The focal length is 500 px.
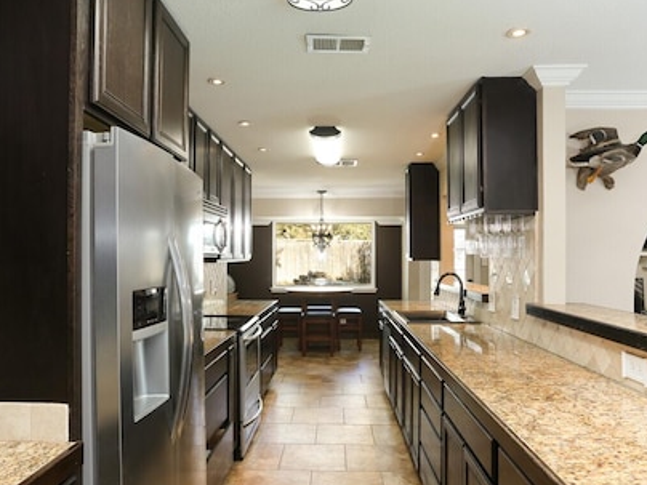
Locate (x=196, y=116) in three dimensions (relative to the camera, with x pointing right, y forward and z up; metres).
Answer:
(-0.92, 3.70, 0.91)

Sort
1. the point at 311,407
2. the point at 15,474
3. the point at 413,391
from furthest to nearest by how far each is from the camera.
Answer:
1. the point at 311,407
2. the point at 413,391
3. the point at 15,474

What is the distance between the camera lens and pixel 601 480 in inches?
42.3

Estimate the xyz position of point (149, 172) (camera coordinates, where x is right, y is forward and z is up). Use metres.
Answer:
(-0.54, 1.58, 0.22)

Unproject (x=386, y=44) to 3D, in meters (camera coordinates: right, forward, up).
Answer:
(0.31, 2.52, 0.97)

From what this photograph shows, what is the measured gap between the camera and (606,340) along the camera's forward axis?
211cm

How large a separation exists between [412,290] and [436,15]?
592 centimetres

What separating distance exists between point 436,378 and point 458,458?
52 cm

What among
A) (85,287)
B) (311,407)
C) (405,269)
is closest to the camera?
(85,287)

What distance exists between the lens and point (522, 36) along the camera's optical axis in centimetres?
242

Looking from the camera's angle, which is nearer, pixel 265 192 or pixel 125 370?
pixel 125 370

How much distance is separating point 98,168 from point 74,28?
0.40 meters

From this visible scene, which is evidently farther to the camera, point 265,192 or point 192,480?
point 265,192

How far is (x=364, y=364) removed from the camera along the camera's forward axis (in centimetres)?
669

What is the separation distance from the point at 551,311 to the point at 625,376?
683 millimetres

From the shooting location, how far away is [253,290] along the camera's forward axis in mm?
8769

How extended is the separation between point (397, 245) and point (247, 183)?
12.4 ft

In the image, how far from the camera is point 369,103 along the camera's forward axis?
3497 millimetres

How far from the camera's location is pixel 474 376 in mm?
2066

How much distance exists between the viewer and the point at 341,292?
864 centimetres

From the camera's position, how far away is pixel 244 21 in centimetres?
230

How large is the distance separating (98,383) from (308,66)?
80.9 inches

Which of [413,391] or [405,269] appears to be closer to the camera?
[413,391]
